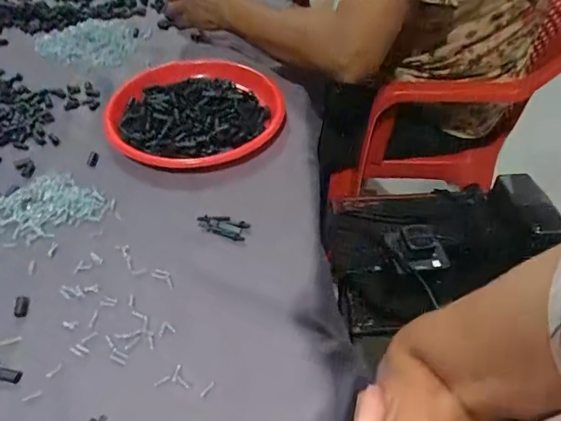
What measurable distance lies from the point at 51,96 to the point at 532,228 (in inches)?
26.96

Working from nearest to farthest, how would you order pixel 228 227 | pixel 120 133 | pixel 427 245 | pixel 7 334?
pixel 7 334
pixel 228 227
pixel 120 133
pixel 427 245

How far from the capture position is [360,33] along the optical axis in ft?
2.208

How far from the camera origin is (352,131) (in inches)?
30.42

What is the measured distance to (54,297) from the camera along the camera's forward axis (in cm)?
41.6

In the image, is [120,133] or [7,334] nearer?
[7,334]

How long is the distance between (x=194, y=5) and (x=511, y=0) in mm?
437

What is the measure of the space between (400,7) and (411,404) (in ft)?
1.528

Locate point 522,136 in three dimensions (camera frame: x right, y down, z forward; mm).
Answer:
(425, -131, 786)

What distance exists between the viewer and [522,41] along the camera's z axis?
2.117ft

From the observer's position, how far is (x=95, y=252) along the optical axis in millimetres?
445

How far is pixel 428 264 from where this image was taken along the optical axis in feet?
1.979

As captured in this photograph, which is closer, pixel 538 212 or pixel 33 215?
pixel 33 215

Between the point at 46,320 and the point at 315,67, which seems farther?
the point at 315,67

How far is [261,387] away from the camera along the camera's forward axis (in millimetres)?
372

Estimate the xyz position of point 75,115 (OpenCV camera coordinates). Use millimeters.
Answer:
(-273, -126, 596)

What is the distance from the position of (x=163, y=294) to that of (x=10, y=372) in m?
0.134

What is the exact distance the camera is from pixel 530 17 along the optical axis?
1.995 ft

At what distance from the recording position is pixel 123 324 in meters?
0.397

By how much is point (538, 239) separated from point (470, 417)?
1.411ft

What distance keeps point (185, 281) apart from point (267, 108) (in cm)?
28.2

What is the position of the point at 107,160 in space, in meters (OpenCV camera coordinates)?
(-0.207, -0.060, 0.537)

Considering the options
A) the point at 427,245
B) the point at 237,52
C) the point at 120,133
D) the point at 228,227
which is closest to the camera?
the point at 228,227
